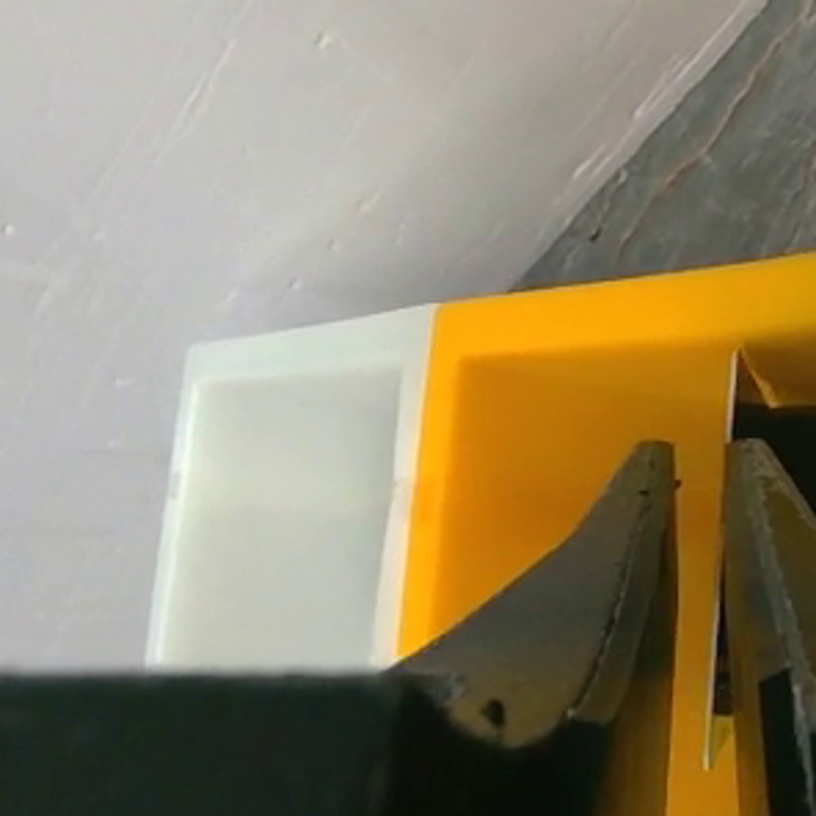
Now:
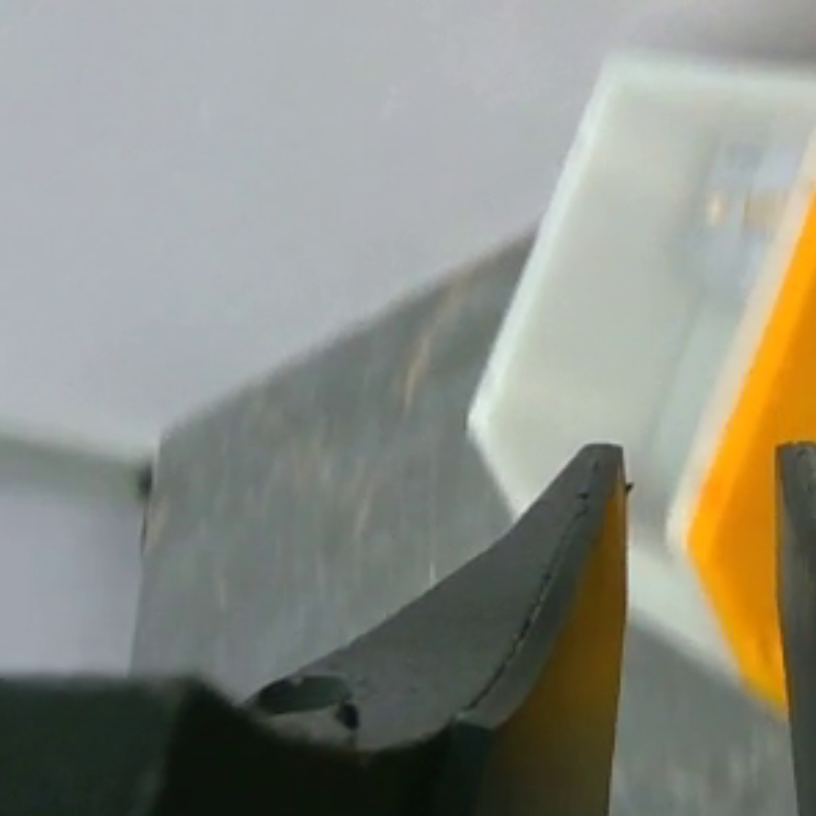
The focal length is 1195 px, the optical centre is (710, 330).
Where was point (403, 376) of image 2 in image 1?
hidden
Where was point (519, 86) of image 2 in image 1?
[135, 409]
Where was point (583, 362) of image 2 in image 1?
hidden
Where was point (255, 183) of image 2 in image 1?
out of view
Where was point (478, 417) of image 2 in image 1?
out of view
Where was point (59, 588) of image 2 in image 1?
out of view
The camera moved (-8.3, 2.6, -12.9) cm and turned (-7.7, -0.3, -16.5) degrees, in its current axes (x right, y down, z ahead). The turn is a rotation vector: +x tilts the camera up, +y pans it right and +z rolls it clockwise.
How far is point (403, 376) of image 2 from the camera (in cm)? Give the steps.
Match in image 1: hidden, so can't triangulate
Depth ~ 60.2 cm
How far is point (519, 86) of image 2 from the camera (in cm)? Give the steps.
Match in image 1: (135, 409)
Lens distortion: small
Corrected for the turn = (135, 409) rotated by (7.7, 0.3, 16.5) degrees = (162, 83)
Shift in x = 162 - 519 = -357 px
Pixels from centre = 162 - 710 = -548 px
Depth = (focal length * move right - pixels from centre * move ahead) / shift = (1195 * (-8.3) - (-548) * (-12.9)) / (-357) = (-9918.5 - 7069.2) / (-357) = -16987.7 / (-357) = 47.6 cm
